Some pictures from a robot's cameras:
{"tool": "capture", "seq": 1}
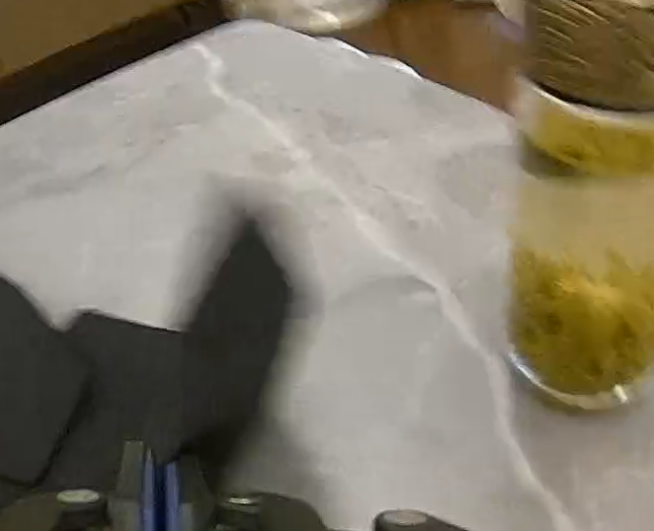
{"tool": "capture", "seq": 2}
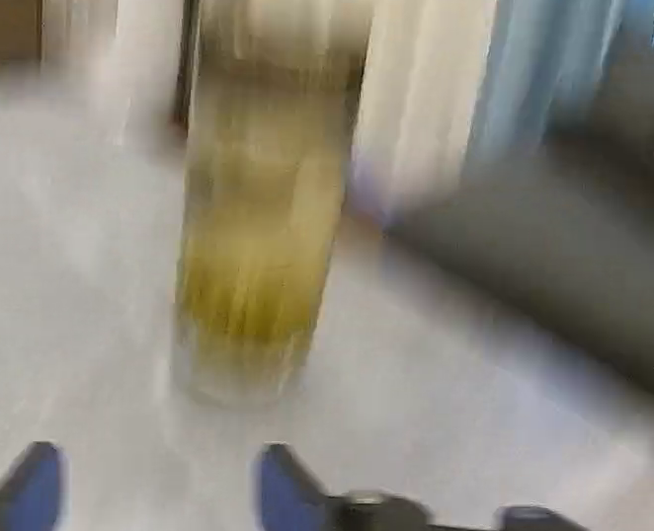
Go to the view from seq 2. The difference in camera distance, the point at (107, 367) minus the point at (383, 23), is -137.1 centimetres.
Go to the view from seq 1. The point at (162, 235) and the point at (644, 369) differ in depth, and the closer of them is the point at (644, 369).
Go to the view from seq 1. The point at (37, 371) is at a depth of 28.0 centimetres.
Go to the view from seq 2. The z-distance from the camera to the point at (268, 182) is 27.7 centimetres.
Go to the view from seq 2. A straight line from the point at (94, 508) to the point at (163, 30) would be 172.3 centimetres long.
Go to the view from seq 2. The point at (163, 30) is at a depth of 178.5 centimetres.
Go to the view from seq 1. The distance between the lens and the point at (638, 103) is 17.5 centimetres.
